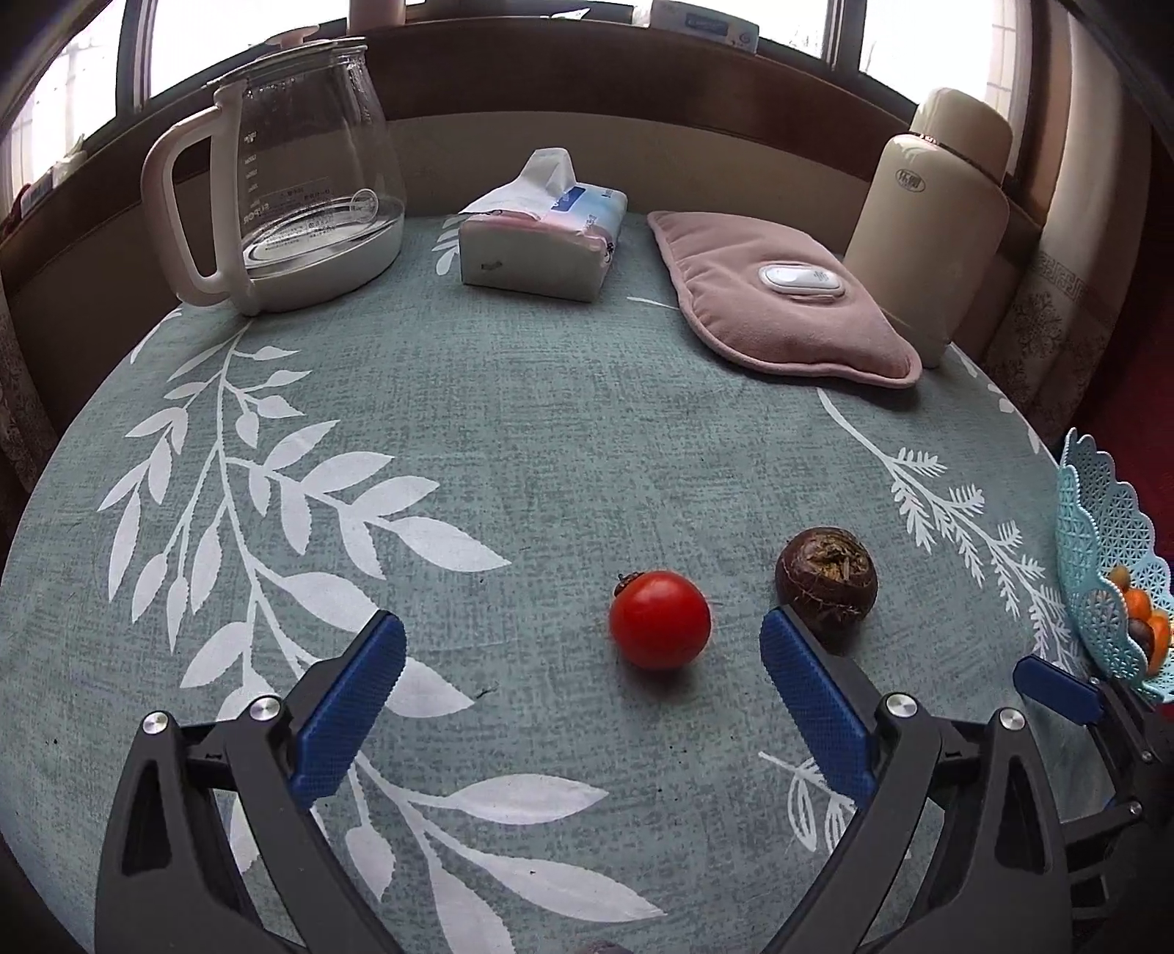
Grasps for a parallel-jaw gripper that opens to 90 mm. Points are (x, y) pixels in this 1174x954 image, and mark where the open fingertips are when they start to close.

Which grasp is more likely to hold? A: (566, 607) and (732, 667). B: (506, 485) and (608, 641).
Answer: A

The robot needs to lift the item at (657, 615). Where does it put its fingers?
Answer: [[580, 578], [724, 676]]

